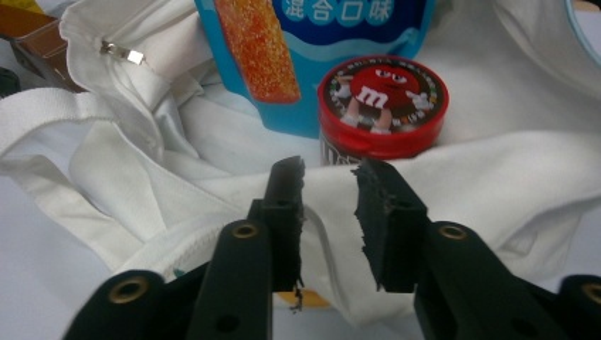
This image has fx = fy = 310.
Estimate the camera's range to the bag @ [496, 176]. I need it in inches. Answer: 5.5 in
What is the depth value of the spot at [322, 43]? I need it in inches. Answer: 6.8 in
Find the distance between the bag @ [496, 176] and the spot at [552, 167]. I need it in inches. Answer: 0.8 in
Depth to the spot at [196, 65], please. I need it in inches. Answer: 10.3 in
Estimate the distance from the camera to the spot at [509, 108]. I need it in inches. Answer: 6.4 in
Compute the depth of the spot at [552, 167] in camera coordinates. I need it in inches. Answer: 5.2 in
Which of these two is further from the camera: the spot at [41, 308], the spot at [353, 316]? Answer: the spot at [41, 308]
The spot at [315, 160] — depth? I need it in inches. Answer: 8.9 in
